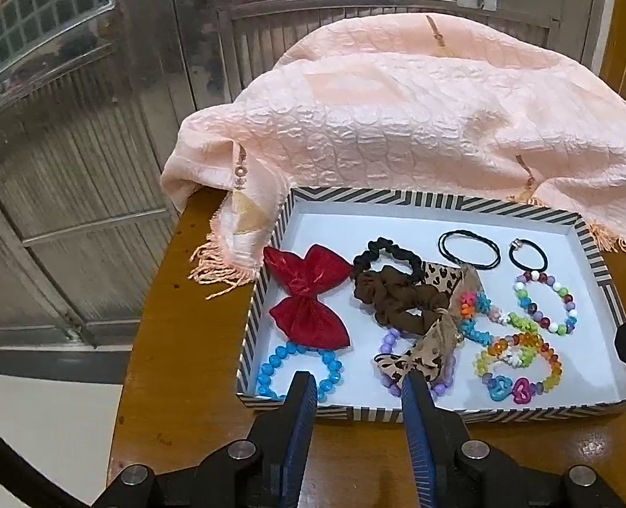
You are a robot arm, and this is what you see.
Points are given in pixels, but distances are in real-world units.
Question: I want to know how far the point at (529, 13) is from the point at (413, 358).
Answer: About 67.0 cm apart.

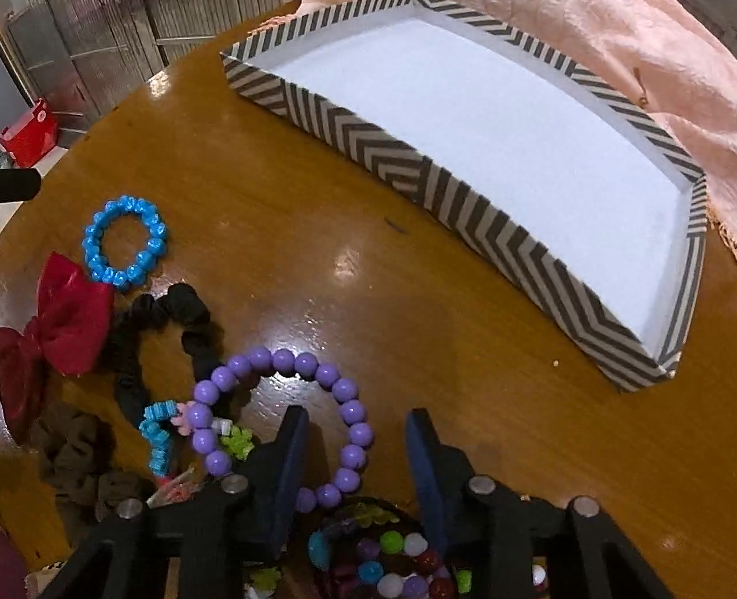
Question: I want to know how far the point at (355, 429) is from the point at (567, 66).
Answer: About 33.2 cm apart.

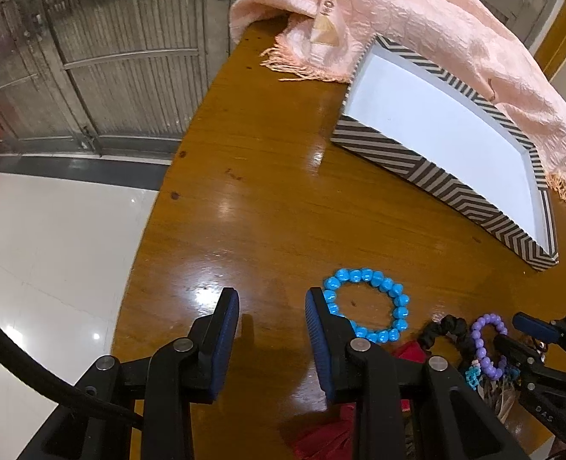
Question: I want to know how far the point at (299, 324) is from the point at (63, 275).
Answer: About 121.8 cm apart.

